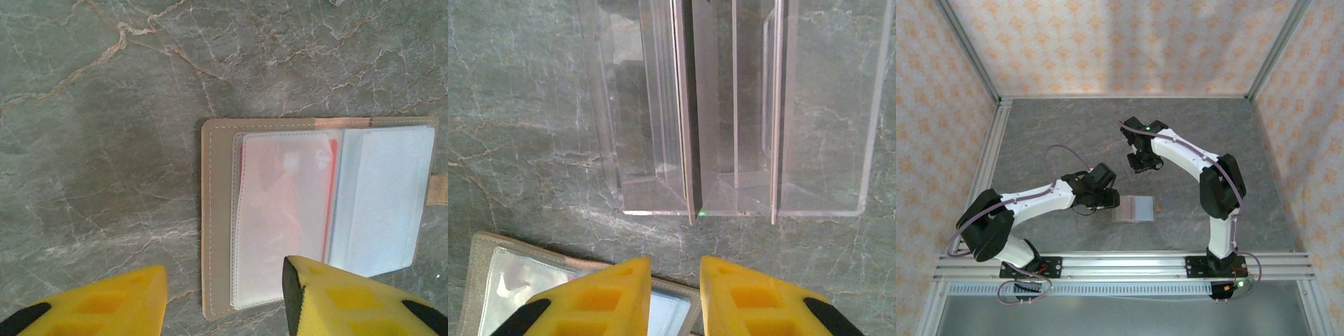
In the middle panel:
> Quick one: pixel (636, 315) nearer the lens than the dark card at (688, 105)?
yep
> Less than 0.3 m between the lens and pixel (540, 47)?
yep
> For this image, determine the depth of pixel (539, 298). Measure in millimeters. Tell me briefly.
From the lens, pixel (539, 298) is about 64 mm away.
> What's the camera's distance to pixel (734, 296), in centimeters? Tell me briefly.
In this image, the depth of pixel (734, 296) is roughly 7.1 cm.
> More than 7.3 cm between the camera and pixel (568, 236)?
yep
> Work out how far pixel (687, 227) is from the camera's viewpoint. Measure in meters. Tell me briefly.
Seen from the camera, pixel (687, 227) lies at a depth of 0.180 m.
